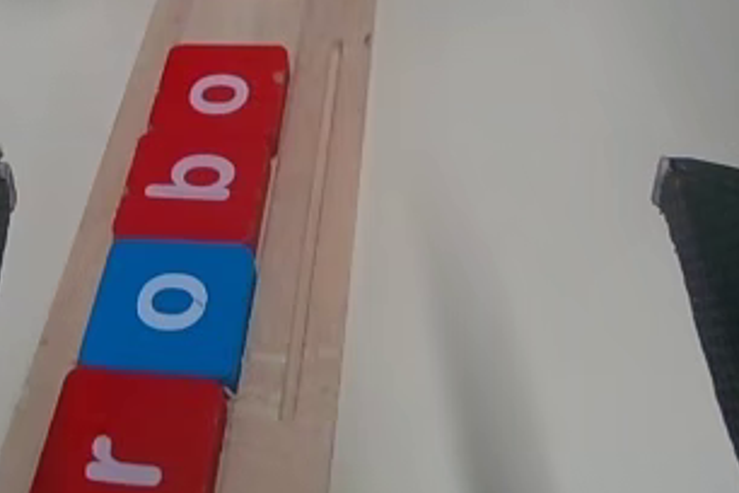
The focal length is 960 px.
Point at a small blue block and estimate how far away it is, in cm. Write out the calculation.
Pixel: (172, 298)
Edge pixels: (96, 294), (247, 318)
Apparent span = √((247 - 96)² + (318 - 294)²) = 153 px
Real span ≈ 3.1 cm
Depth = focal length × real span / apparent span = 960 × 3.1 / 153 = 19.5 cm
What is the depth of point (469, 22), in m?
0.253
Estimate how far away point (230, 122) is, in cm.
22.0
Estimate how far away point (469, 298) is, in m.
0.193
